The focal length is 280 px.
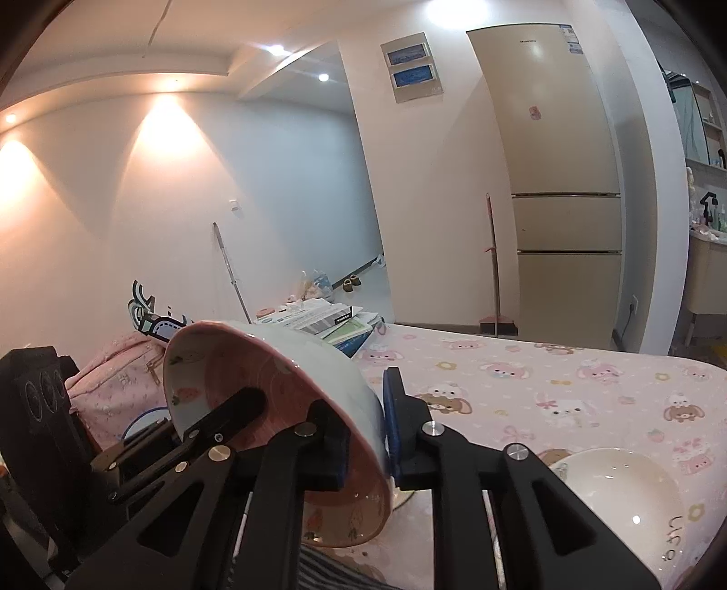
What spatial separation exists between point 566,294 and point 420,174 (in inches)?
44.29

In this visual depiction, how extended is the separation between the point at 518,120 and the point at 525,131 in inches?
2.26

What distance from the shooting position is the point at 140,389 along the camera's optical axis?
305 millimetres

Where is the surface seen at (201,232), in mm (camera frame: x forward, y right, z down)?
(1971, -1306, -583)

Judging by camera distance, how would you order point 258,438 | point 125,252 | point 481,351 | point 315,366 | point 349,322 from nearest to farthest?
point 315,366 → point 258,438 → point 481,351 → point 349,322 → point 125,252

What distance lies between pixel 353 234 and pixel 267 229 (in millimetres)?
1436

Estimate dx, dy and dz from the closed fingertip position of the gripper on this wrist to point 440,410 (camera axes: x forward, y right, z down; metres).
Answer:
(0.231, 0.110, 0.115)

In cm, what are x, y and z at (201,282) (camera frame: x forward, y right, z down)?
(199.4, -129.3, -16.4)

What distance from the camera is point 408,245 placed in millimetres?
1858

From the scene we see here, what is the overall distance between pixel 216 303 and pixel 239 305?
238mm

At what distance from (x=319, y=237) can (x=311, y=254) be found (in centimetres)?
25.6

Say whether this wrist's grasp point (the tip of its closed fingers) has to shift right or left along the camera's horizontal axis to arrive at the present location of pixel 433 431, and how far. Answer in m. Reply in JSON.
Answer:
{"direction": "right", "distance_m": 0.021}

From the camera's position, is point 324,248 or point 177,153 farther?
point 324,248

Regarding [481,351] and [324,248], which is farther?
[324,248]

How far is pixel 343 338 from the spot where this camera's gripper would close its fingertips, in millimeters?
411

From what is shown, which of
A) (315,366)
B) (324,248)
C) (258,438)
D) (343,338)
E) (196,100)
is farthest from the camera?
(324,248)

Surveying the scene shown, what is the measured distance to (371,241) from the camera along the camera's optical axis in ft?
13.427

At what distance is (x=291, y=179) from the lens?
9.048ft

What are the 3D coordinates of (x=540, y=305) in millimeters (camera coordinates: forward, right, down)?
(1095, 824, 11)

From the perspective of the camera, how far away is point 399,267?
1.970 meters

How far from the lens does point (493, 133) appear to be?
1270mm

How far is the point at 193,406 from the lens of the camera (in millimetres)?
128

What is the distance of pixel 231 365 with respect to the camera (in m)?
0.141

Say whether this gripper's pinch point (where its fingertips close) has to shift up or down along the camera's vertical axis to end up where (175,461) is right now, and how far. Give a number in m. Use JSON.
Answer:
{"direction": "down", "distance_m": 0.035}

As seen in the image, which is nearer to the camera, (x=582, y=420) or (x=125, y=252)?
(x=582, y=420)

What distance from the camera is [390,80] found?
1.403 metres

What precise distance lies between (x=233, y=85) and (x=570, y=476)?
10.166 ft
